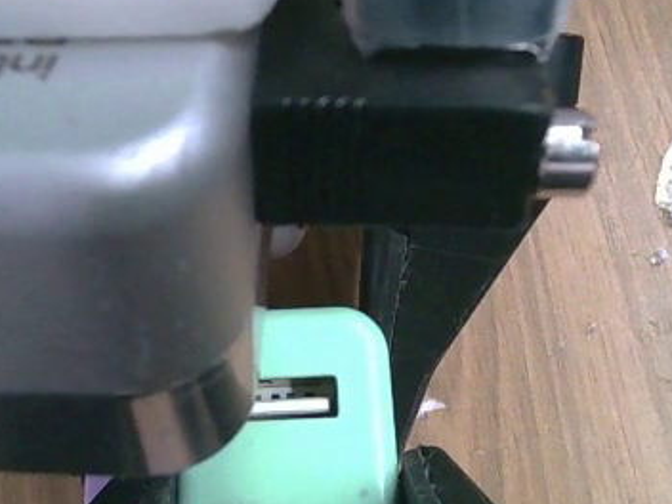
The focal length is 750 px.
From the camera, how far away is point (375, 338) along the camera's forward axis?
91 mm

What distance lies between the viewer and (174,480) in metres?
0.086

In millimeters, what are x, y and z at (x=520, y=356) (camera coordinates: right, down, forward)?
(40, 23, 167)

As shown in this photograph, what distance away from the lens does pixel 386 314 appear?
10.7cm

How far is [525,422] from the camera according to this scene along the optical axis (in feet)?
0.535

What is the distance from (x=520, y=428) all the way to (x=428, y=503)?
0.089 meters

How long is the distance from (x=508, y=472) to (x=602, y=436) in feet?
0.070

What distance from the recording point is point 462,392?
0.165 metres

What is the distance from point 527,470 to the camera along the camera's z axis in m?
0.160

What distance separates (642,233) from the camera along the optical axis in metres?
0.175

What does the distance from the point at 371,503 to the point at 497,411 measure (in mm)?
86

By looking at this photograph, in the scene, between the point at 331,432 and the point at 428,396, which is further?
the point at 428,396

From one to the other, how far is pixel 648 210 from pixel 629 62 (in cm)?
3.9

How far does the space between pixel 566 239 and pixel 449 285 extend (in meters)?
0.082

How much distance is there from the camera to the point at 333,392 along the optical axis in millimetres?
89

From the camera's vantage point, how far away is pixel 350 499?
0.276ft

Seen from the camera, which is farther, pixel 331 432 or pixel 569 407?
pixel 569 407

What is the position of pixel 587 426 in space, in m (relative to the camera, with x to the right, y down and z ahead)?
(0.053, 0.037, 0.163)

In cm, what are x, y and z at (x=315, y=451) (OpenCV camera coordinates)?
(-0.2, 2.2, 8.5)

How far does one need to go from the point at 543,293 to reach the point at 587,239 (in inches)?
0.65
